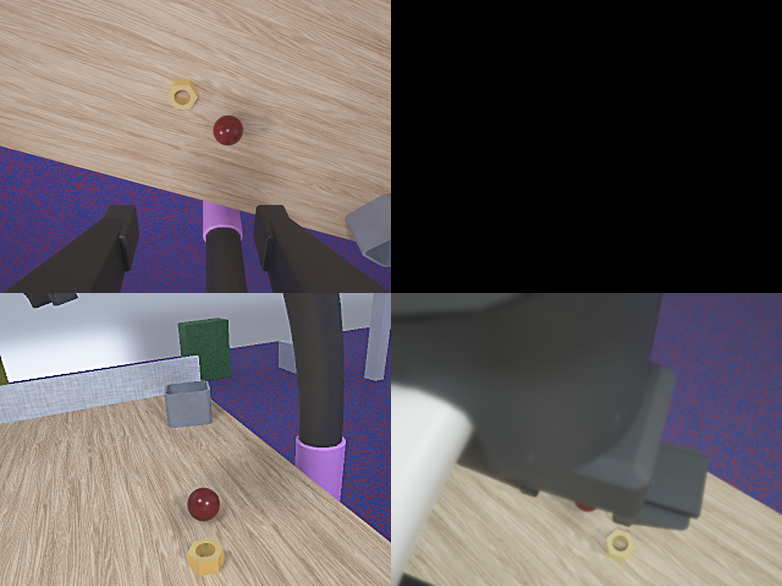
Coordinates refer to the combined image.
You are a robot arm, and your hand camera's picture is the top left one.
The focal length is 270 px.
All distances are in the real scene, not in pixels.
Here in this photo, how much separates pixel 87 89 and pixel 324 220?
54.6 cm

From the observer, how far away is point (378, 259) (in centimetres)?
54.9

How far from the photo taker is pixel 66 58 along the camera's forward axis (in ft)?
1.251

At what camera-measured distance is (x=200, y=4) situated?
33.3 centimetres

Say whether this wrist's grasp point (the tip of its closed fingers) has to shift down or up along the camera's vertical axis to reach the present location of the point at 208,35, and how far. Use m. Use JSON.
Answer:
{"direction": "up", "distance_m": 0.177}

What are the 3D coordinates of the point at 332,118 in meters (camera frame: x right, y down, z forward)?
(0.219, -0.045, 0.430)

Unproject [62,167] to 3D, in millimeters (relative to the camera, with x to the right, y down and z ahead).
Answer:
(-691, 110, 1396)

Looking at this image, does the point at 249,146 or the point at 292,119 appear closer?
the point at 292,119

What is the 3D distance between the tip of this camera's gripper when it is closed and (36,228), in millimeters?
1999

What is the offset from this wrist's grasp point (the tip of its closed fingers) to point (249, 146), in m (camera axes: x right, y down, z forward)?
(0.094, -0.028, 0.367)

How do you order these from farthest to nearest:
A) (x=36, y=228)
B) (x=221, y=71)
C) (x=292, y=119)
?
(x=36, y=228) → (x=292, y=119) → (x=221, y=71)

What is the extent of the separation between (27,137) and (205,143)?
12.25 inches

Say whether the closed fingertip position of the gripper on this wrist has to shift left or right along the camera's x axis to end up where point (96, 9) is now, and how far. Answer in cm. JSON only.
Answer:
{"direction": "left", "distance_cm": 12.6}

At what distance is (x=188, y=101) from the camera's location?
1.307 feet

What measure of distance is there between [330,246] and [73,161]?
1.813 m

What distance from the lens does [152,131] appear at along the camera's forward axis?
0.456 metres

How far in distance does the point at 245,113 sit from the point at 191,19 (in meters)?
0.163

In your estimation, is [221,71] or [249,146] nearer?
[221,71]

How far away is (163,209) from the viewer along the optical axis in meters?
1.588

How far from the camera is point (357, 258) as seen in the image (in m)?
1.862

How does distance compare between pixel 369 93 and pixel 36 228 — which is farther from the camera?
pixel 36 228

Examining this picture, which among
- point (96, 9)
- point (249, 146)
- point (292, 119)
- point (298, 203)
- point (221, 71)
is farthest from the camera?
point (298, 203)

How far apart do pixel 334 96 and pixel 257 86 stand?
0.120 metres

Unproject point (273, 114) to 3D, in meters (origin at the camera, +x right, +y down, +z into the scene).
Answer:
(0.125, -0.051, 0.429)

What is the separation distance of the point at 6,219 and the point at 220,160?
5.833 feet

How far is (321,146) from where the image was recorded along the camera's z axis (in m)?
0.466

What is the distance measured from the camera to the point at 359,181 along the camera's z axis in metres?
0.517
